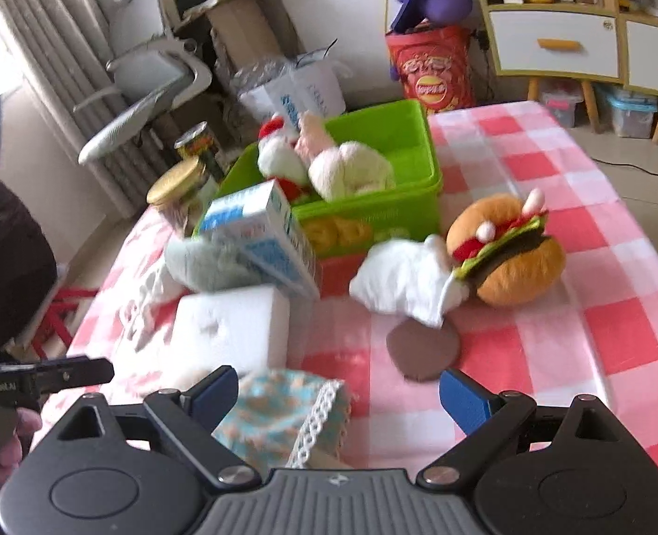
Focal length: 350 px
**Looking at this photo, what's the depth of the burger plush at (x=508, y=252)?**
19.3 centimeters

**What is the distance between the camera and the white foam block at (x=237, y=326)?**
25.4 centimeters

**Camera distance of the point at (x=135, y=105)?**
109.5 centimeters

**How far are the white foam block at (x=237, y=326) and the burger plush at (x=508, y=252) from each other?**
19.6 centimeters

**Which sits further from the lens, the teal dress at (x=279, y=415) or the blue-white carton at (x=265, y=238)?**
the blue-white carton

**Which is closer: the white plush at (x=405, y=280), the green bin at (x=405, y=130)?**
the white plush

